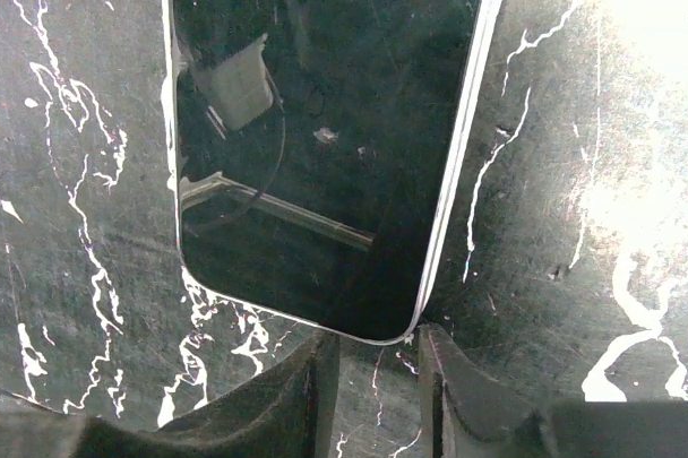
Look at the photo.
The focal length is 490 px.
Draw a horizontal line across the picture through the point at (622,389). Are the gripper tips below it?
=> No
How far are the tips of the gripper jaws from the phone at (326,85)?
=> About 0.074 meters
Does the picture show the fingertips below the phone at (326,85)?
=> Yes
